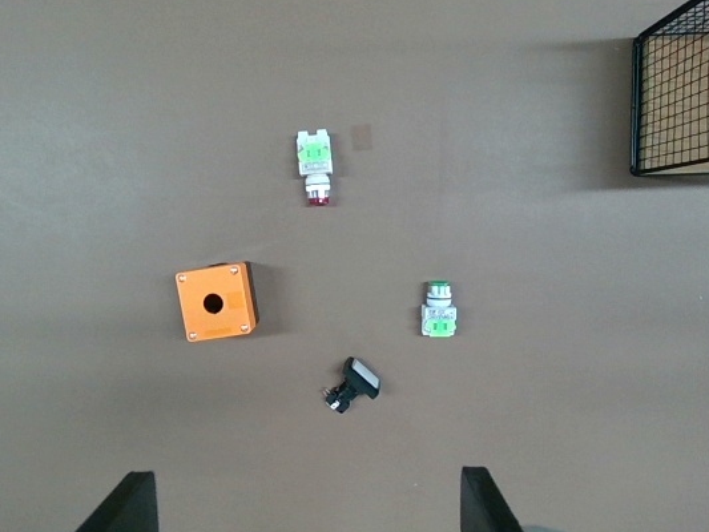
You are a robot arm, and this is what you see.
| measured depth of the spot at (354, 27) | 597 millimeters |
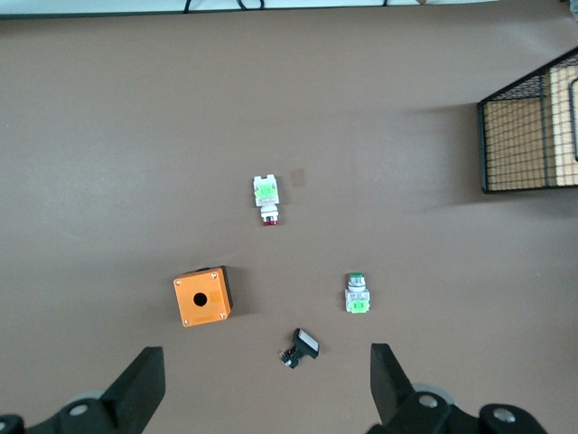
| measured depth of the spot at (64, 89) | 589 millimeters |
